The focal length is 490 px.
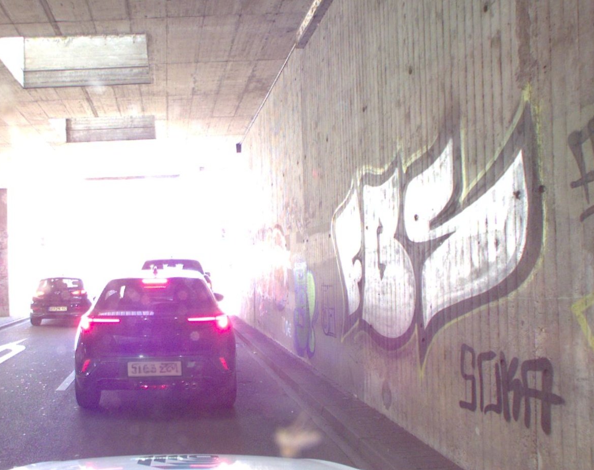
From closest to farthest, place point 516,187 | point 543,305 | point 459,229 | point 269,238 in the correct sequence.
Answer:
point 543,305 → point 516,187 → point 459,229 → point 269,238

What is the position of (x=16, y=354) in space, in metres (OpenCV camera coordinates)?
(-5.01, 2.11, 7.85)

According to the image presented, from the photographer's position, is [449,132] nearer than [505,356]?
No

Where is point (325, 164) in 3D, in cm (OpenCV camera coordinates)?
(28, -89, 678)

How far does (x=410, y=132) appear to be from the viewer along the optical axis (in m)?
4.62

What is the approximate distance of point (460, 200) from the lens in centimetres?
387

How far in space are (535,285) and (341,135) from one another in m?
3.45

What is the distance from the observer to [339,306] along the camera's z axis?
6208 mm

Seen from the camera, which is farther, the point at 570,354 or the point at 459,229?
the point at 459,229

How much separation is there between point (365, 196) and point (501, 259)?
2199 mm

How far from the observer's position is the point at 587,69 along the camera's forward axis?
2902mm

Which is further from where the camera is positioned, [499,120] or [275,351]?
[275,351]

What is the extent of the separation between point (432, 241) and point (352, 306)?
70.9 inches

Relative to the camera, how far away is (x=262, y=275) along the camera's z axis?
36.3ft

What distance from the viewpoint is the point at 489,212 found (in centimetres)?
356

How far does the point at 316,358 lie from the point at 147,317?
300cm

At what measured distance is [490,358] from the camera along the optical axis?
3.56m

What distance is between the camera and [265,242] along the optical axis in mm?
10583

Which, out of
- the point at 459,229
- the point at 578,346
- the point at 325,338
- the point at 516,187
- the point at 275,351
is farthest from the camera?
the point at 275,351

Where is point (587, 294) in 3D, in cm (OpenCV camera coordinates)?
(135, 30, 285)

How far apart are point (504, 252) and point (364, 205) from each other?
2201 mm

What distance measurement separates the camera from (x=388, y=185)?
5002mm

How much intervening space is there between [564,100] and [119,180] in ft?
52.2
